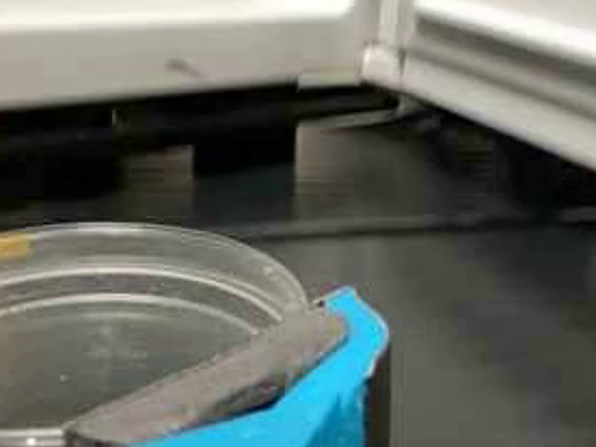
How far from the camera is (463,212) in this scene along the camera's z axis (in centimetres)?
43.8

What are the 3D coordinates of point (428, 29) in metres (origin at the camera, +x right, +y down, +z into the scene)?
(0.064, -0.096, 0.476)

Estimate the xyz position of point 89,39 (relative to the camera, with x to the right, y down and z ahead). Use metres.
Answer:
(-0.091, -0.080, 0.430)

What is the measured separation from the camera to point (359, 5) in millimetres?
523

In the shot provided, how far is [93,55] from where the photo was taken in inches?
17.08

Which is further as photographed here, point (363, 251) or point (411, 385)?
point (363, 251)

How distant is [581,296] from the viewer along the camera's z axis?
13.97 inches

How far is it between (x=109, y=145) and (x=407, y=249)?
147mm

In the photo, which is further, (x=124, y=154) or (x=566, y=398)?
(x=124, y=154)

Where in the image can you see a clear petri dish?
(31, 359)

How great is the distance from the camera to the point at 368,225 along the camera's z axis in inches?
16.39

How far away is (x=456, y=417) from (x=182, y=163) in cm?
26.2

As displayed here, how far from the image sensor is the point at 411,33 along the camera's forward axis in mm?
493

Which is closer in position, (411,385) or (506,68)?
(411,385)

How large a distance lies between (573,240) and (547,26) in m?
0.091

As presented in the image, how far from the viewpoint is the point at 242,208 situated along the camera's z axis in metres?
0.432

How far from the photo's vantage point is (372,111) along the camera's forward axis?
0.548 meters

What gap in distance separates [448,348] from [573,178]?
0.214 metres
